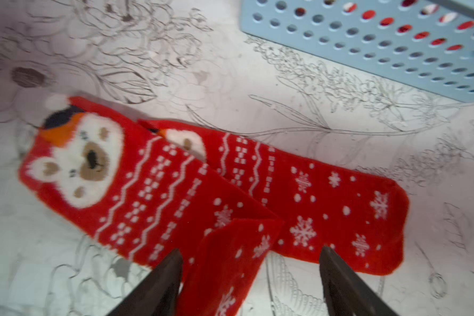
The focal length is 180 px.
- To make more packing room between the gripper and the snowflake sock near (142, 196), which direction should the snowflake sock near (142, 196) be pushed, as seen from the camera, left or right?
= left
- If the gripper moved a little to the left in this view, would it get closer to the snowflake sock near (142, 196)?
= yes
